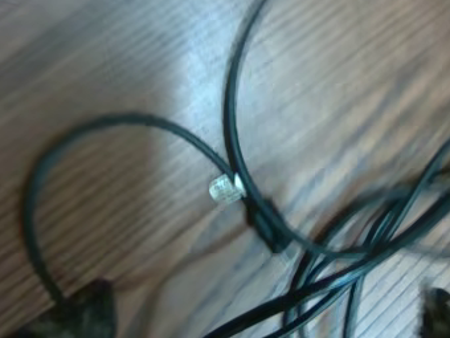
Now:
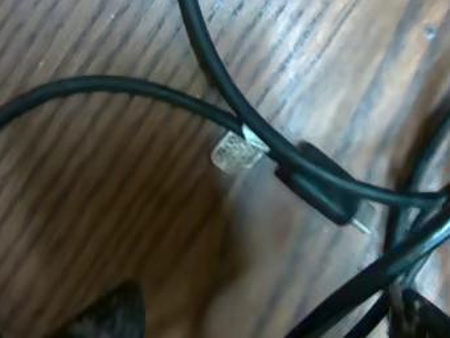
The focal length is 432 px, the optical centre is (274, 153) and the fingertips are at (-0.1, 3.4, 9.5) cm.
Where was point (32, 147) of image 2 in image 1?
[104, 146]
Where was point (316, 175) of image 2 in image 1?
[270, 218]
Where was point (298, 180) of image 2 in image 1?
[258, 217]
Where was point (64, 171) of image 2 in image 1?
[118, 166]
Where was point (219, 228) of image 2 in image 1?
[196, 233]
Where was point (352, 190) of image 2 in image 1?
[288, 233]
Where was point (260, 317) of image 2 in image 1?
[201, 301]
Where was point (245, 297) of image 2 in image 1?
[196, 284]
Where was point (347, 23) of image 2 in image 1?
[314, 134]
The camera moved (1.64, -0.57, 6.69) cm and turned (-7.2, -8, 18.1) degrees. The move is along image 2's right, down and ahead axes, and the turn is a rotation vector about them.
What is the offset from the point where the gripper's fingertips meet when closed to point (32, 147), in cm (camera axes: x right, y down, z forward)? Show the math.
In image 1: (104, 146)
Lens distortion: small
With the camera's turn undone = (104, 146) rotated by (7.2, 8, -18.1) degrees = (167, 136)
Disparity in x = 167 - 32 = 135 px
Pixels from centre = 167 - 274 = -107 px
Depth = (focal length * move right - pixels from centre * move ahead) / disparity = (432 * 1.64 - (-107) * 6.69) / 135 = (708.48 - (-715.83)) / 135 = 1424.31 / 135 = 10.6 cm
Right of the camera = (x - centre x) * depth / focal length = (32 - 274) * 10.6 / 432 = -5.9 cm
Down from the camera = (y - centre y) * depth / focal length = (147 - 153) * 10.6 / 432 = -0.1 cm
From the fingertips = (right, down, depth) - fingertips = (-5.9, -0.1, 10.6) - (-0.1, 3.4, 9.5) = (-5.8, -3.5, 1.1) cm
Between the fingers? no
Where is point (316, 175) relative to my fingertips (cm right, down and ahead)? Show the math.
In image 1: (270, 218)
Lens distortion: small
With the camera's turn undone = (270, 218) rotated by (7.2, 8, -18.1) degrees = (341, 153)
Disparity in x = 341 - 316 = 25 px
Pixels from centre = 341 - 274 = 67 px
Depth = (focal length * move right - pixels from centre * move ahead) / disparity = (432 * 1.64 - 67 * 6.69) / 25 = (708.48 - 448.23) / 25 = 260.25 / 25 = 10.4 cm
Right of the camera = (x - centre x) * depth / focal length = (316 - 274) * 10.4 / 432 = 1.0 cm
Down from the camera = (y - centre y) * depth / focal length = (175 - 153) * 10.4 / 432 = 0.5 cm
From the fingertips = (right, down, depth) - fingertips = (1.0, 0.5, 10.4) - (-0.1, 3.4, 9.5) = (1.1, -2.9, 0.9) cm
Between the fingers? no
